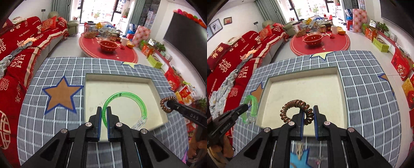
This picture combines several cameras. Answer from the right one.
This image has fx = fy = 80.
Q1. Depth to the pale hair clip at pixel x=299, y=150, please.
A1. Around 17.2 centimeters

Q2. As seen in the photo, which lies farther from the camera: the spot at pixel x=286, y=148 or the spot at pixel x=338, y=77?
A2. The spot at pixel x=338, y=77

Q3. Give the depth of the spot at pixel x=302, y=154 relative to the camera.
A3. Around 16.4 centimeters

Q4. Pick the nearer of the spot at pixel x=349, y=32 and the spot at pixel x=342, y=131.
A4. The spot at pixel x=342, y=131

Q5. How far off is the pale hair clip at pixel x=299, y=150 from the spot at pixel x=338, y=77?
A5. Around 25.7 centimeters

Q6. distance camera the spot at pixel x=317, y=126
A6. Around 7.1 centimeters

